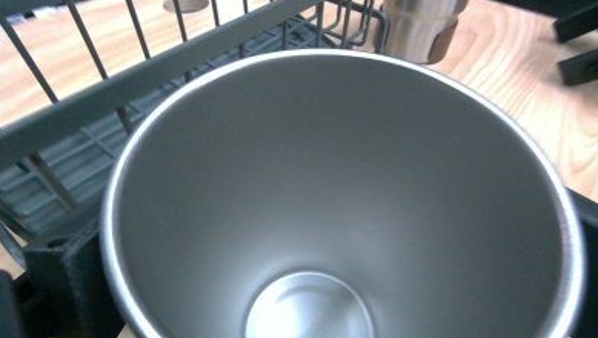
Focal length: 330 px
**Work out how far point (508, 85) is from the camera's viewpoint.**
28.2 cm

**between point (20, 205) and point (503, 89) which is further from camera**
point (503, 89)

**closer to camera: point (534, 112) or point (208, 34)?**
point (208, 34)

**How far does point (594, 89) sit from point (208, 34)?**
32.8 cm

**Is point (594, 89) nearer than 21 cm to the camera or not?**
no

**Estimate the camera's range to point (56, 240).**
6.2 cm

